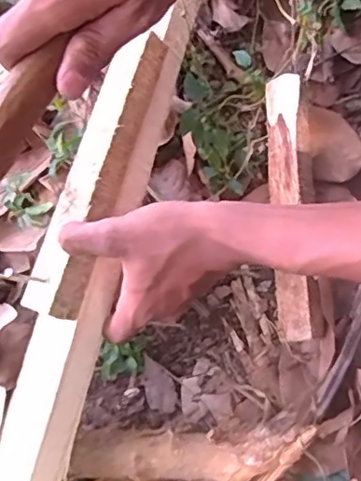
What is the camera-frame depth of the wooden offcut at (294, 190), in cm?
45.5
